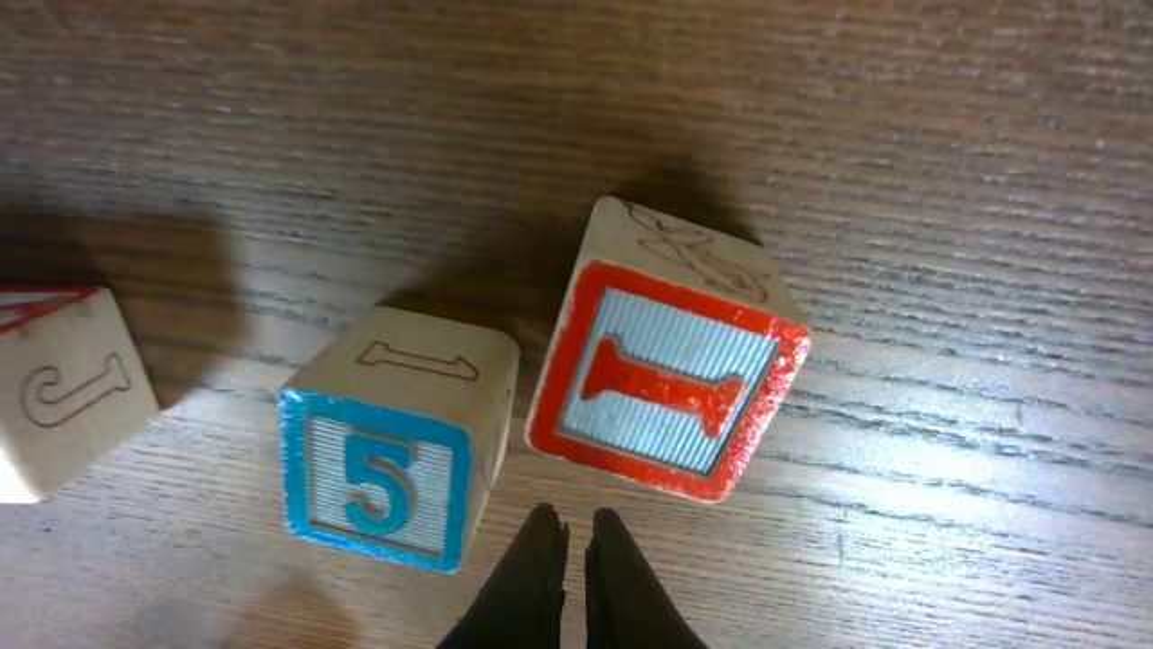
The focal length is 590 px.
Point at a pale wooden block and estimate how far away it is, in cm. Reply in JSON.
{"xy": [78, 402], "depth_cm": 10.8}
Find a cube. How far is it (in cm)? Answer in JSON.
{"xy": [678, 348], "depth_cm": 7.2}
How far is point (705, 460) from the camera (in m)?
0.079
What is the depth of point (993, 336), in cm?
9.7
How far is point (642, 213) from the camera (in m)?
0.091
